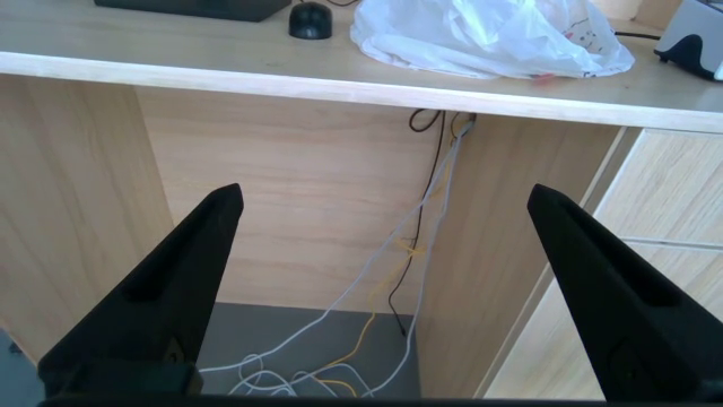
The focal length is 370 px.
Give the depth of pixel (415, 161) relative to the camera.

34.3 inches.

Estimate depth: pixel (629, 319).

3.2 inches.

please estimate depth for pixel (670, 69)

16.6 inches.

Order pixel (310, 379) and pixel (153, 104) by distance to the camera: which is closest?

Pixel (153, 104).

What's the 3D distance pixel (153, 104) to pixel (513, 337)?

33.1 inches.

Pixel (513, 337) nearer to the lens than pixel (477, 244)?

Yes.

